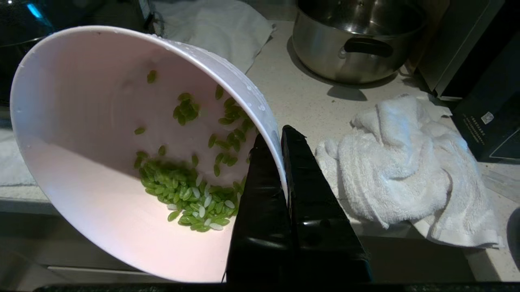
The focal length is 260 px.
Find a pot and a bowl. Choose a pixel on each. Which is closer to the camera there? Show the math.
Pot: pixel (354, 35), depth ~ 39.4 cm
Bowl: pixel (89, 162), depth ~ 16.4 cm
Depths: 16.4 < 39.4
Closer: bowl
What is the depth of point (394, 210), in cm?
30.1
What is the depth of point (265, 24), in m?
0.577
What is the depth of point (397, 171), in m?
0.317
